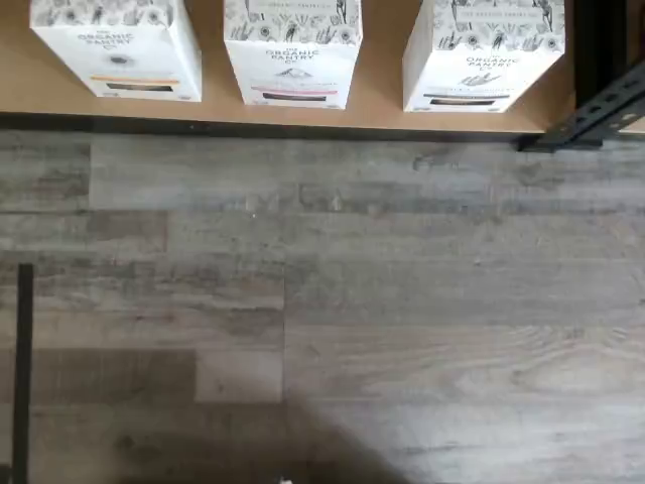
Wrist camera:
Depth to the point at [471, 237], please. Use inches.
30.9 inches.
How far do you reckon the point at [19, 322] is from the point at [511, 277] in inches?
24.2 inches.
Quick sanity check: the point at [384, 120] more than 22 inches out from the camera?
Yes.
